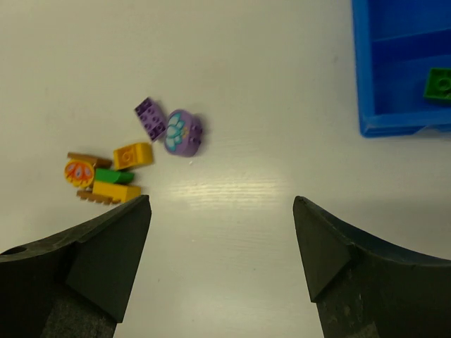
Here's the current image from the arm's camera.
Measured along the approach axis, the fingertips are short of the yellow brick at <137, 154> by 8 inches.
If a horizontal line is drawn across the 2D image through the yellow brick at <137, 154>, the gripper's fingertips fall below it.
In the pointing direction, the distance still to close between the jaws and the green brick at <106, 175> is 7 inches.
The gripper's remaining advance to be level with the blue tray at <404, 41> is 8 inches.
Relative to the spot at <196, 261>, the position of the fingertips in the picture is higher.
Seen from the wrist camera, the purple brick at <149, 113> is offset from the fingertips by 5 inches left.
